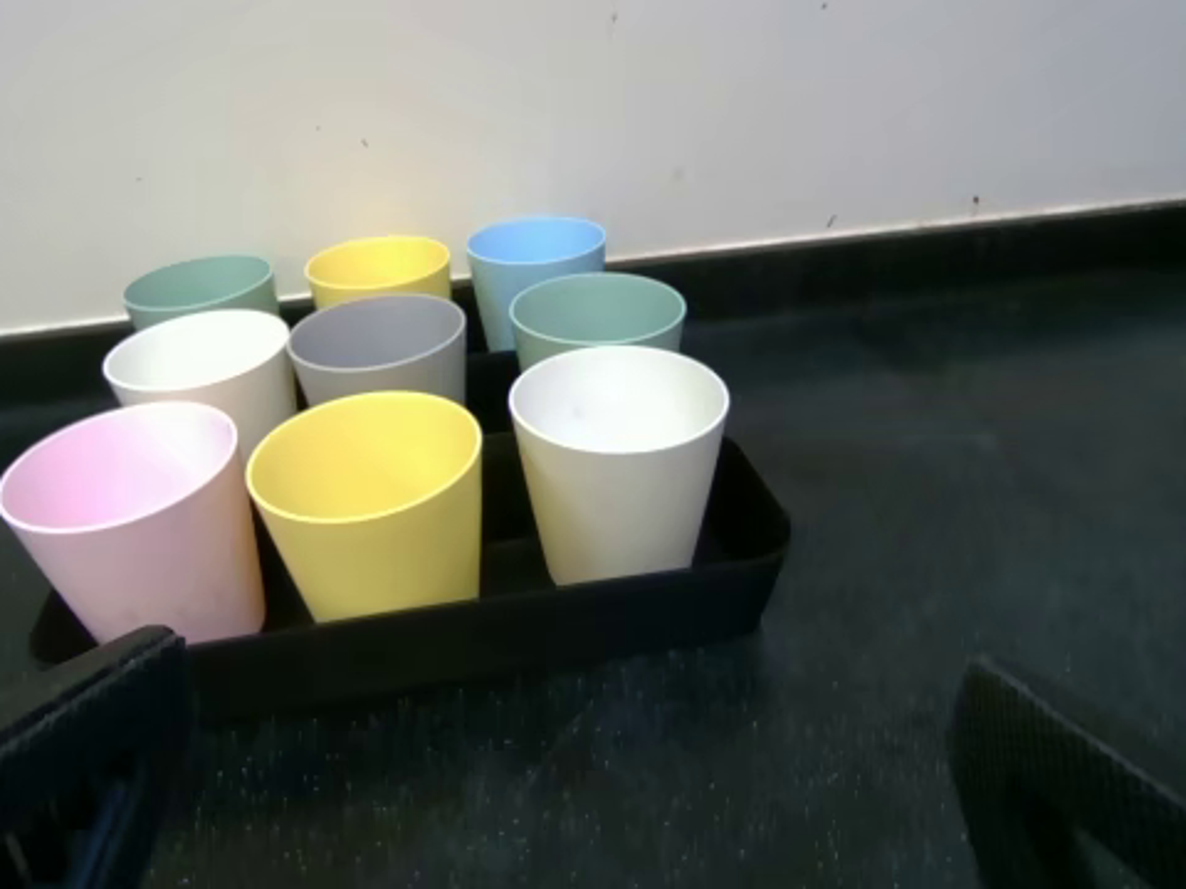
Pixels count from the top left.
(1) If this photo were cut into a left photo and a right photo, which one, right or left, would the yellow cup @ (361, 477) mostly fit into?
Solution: Left
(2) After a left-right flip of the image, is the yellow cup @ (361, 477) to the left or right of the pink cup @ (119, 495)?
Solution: Left
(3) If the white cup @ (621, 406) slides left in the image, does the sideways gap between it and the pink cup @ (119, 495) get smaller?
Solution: Yes
